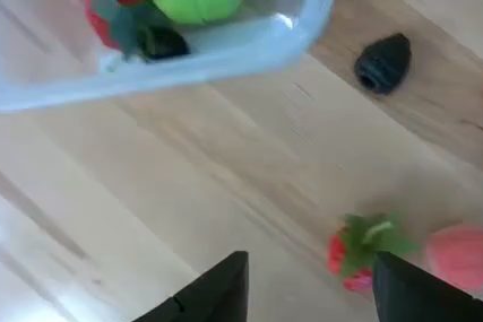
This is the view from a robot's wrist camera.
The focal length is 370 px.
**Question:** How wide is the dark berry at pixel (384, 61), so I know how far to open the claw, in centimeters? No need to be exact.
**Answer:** about 2 cm

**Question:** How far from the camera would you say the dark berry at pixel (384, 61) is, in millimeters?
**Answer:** about 155 mm

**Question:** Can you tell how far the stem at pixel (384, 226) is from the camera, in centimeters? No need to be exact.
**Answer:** about 17 cm

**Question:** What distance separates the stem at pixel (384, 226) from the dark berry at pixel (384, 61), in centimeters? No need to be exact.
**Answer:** about 7 cm

